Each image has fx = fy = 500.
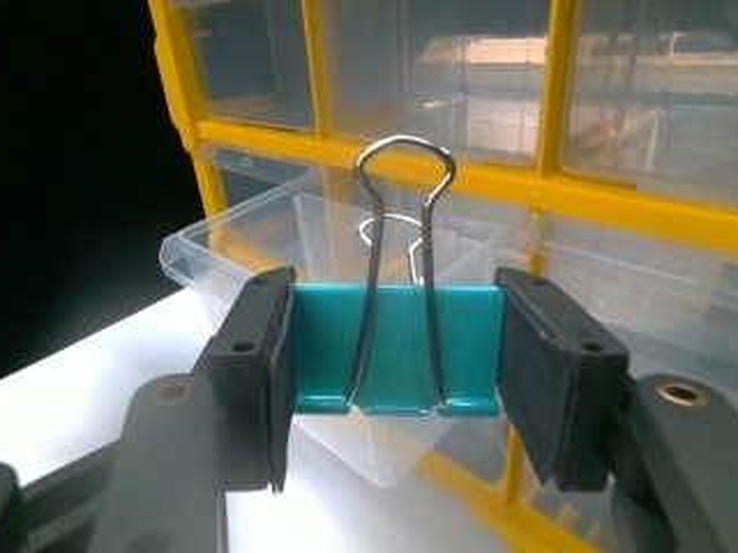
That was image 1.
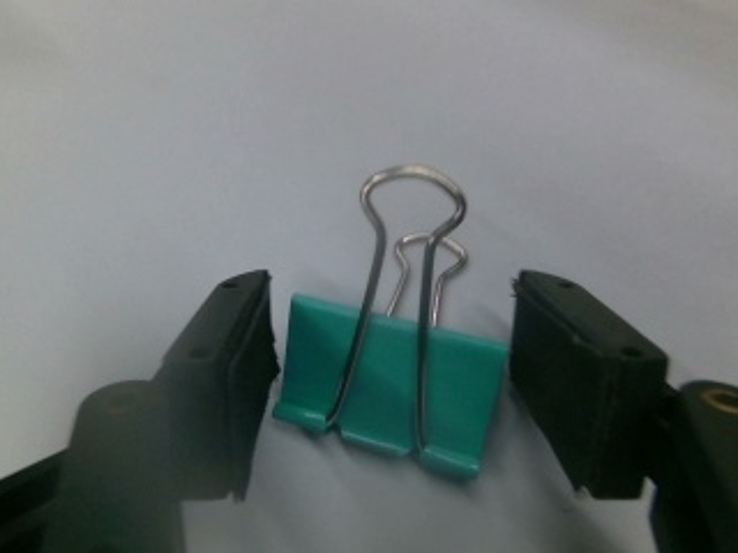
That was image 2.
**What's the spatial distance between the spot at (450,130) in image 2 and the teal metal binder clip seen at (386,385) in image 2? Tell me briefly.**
About 8.5 centimetres apart.

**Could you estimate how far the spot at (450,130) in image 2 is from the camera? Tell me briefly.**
14.9 centimetres, roughly.

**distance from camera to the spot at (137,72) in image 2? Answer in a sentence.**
It's 17.6 centimetres away.

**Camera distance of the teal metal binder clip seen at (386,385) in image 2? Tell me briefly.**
Maybe 9.7 centimetres.

